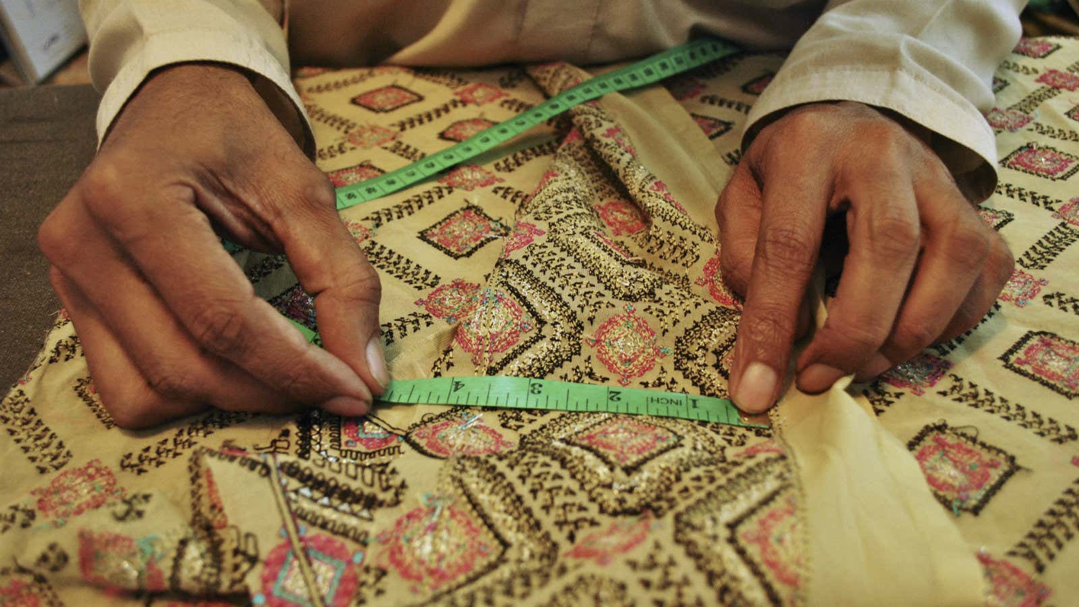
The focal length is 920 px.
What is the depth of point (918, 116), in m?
0.371
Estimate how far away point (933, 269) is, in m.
0.315
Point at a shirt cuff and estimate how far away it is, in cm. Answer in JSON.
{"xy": [900, 98], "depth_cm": 37.4}
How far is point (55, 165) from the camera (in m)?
0.498
